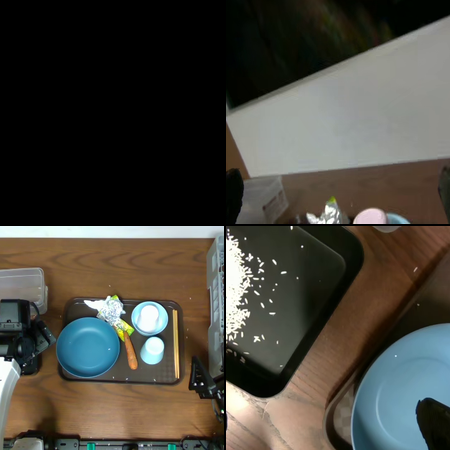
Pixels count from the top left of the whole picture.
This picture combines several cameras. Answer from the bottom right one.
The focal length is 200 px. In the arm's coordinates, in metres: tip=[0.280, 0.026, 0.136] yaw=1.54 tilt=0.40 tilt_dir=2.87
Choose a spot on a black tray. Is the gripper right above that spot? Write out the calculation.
Black tray: pixel (306, 300)
Spot straight below the gripper: (306, 358)
Gap right in the picture: about -0.001 m
Gap up in the picture: about 0.067 m
Picture right, in the arm's axes = (cos(yaw), sin(yaw)) = (cos(1.54), sin(1.54)) = (0.031, 1.000)
Picture up, in the arm's axes = (-sin(yaw), cos(yaw)) = (-1.000, 0.031)
Move = gap right * picture right + gap up * picture up = -0.001 * (0.031, 1.000) + 0.067 * (-1.000, 0.031) = (-0.067, 0.001) m
Target = tip + move = (0.280, 0.026) + (-0.067, 0.001) = (0.213, 0.027) m
Length of the move = sqrt((-0.067)^2 + 0.001^2) = 0.067 m
Lined up (within 0.02 m)? 0.067 >= 0.02, so no
